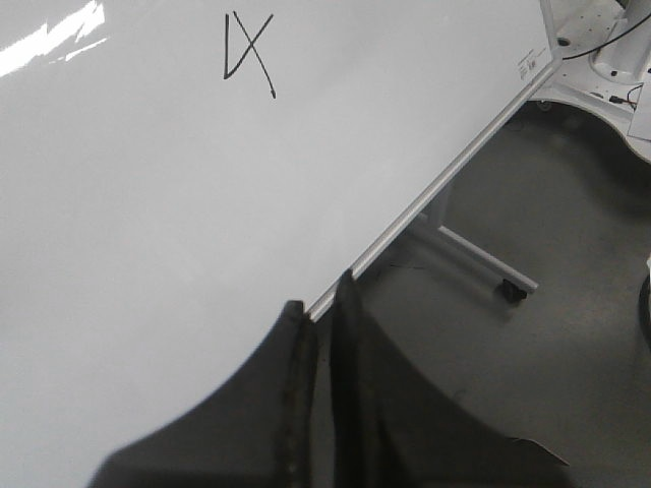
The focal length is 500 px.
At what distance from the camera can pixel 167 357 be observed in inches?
16.95

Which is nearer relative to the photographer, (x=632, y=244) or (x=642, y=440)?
(x=642, y=440)

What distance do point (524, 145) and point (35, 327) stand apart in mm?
1582

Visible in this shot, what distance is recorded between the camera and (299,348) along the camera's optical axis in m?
0.098

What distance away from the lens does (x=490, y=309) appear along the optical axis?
51.28 inches

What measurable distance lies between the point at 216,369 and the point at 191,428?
419mm

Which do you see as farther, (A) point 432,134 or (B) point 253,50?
(A) point 432,134

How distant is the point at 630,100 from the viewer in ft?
4.067

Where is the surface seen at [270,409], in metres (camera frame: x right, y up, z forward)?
(-0.008, -0.027, 0.072)

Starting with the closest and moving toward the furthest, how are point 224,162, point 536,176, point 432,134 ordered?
point 224,162, point 432,134, point 536,176

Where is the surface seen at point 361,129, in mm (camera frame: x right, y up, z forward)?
(38, 98, 532)

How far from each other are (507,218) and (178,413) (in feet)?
4.060

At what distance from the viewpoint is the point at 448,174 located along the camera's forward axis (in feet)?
2.043

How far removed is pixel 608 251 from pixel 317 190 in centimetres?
120.2

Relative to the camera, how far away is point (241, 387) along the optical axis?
0.267ft

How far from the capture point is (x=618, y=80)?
1275 mm

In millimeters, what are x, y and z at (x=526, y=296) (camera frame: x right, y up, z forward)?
(528, -198, 1323)

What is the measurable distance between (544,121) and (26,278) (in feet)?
5.576

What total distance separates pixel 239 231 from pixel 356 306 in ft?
1.175

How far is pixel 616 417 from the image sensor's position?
1141mm

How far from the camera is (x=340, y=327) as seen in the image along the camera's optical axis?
11.2cm

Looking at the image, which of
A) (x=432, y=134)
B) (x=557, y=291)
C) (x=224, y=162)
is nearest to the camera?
(x=224, y=162)

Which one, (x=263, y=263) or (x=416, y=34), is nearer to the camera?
(x=263, y=263)
